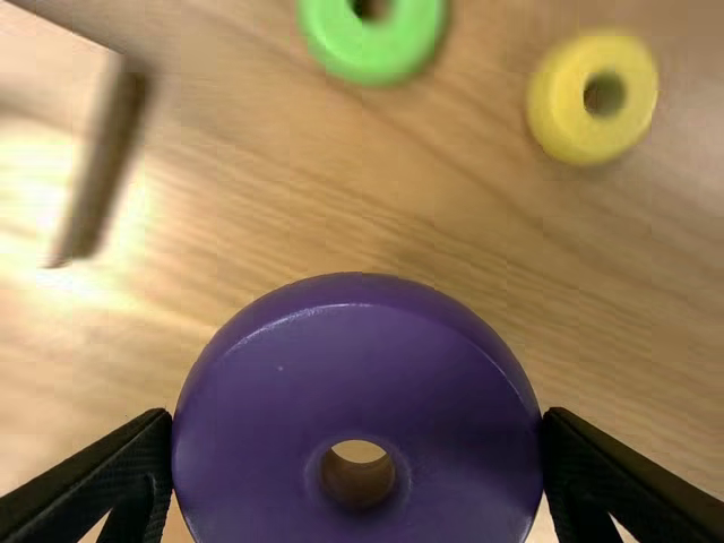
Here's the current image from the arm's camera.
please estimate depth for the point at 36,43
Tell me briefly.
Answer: Approximately 5.8 in.
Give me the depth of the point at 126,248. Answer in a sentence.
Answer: The camera is 7.2 in from the point at 126,248.
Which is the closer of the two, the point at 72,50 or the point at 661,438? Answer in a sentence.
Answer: Pretty sure it's the point at 72,50.
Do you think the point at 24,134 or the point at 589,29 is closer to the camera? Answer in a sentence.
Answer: It's the point at 24,134.
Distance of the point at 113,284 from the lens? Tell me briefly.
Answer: Approximately 7.3 in.
